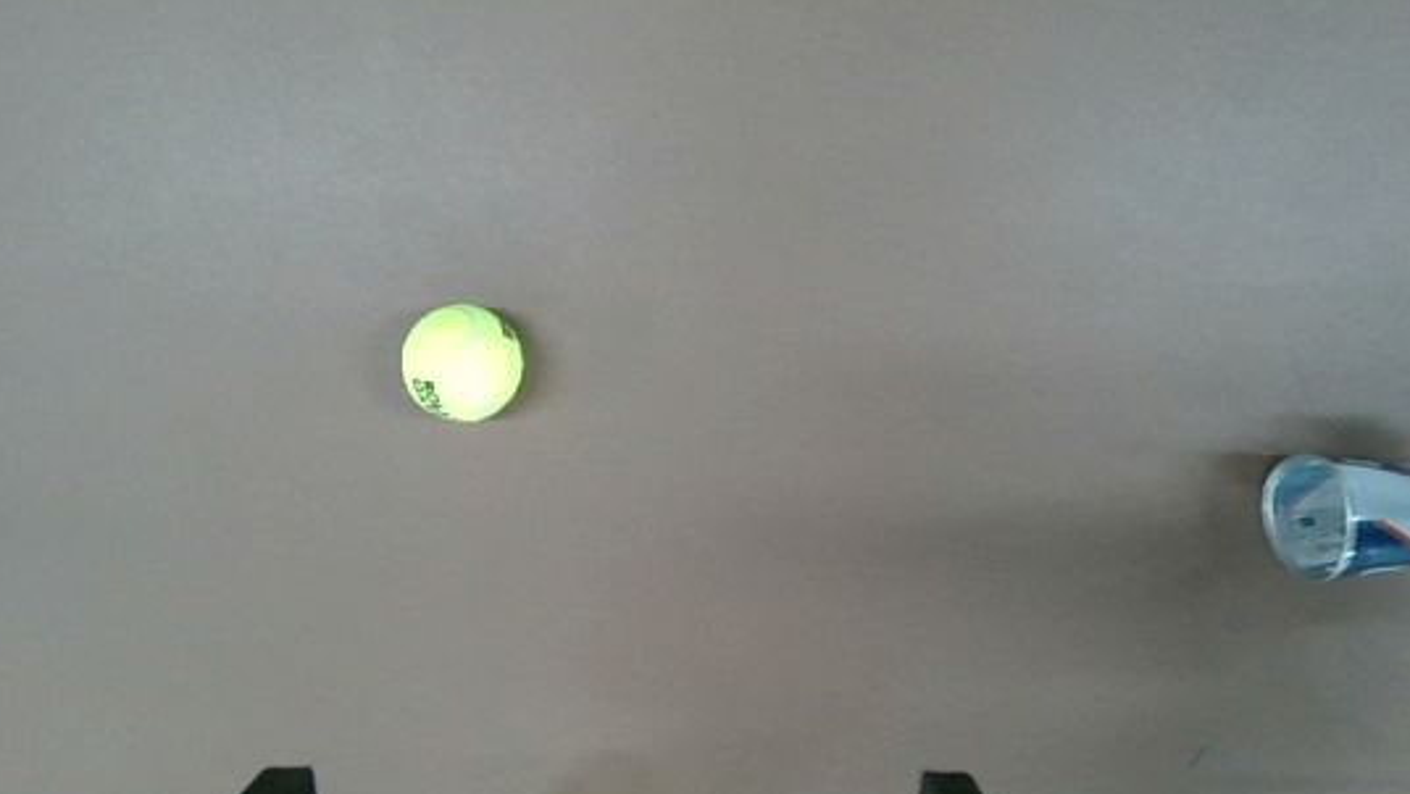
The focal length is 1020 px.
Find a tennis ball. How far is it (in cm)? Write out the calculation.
Location: (459, 348)
Edges: (403, 364), (522, 364)
Size in pixels = 522 - 403 = 119 px
Actual size ~ 6.6 cm
Distance from the camera = focal length * actual size / size in pixels = 1020 * 6.6 / 119 = 56.6 cm
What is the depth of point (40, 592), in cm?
65.0
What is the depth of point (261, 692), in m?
0.67
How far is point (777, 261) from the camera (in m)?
0.62
